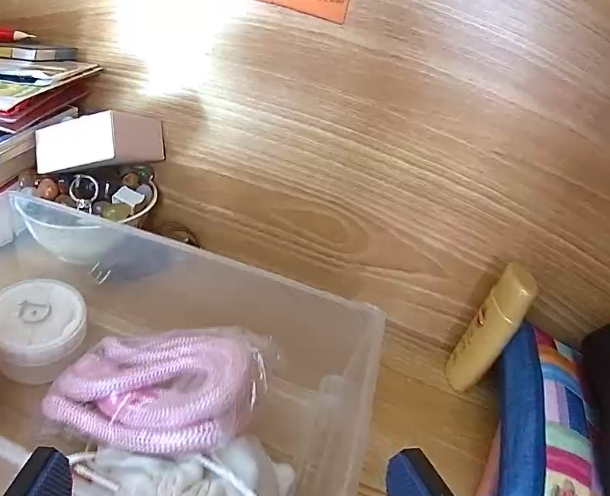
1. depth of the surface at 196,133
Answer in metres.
0.358
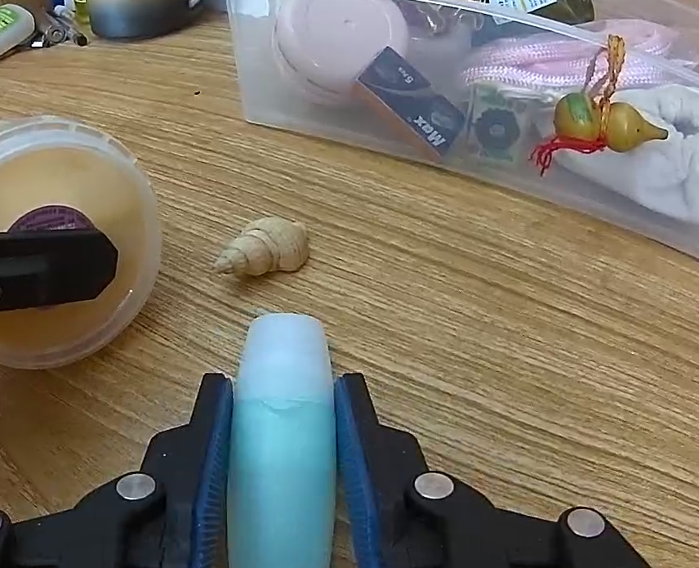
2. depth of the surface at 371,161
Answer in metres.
0.213
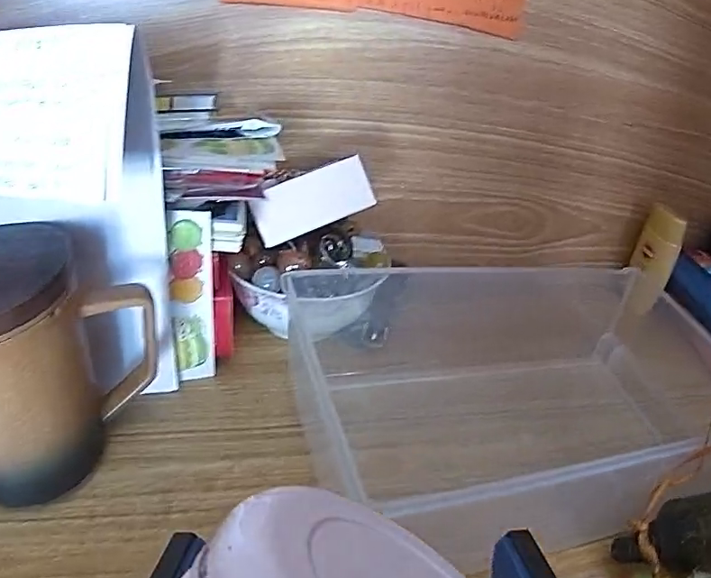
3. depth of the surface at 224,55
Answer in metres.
0.343
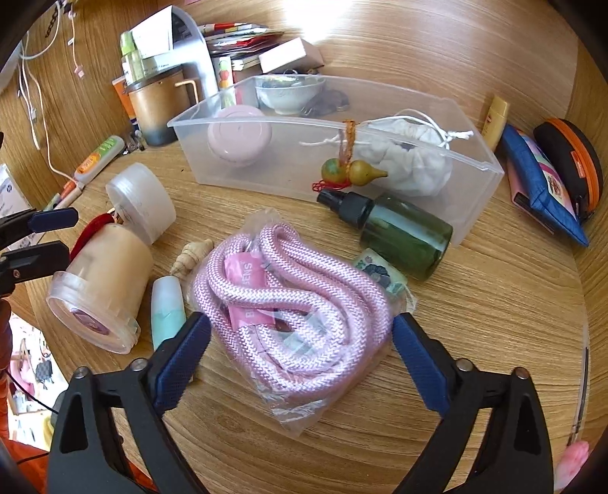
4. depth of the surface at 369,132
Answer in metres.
0.121
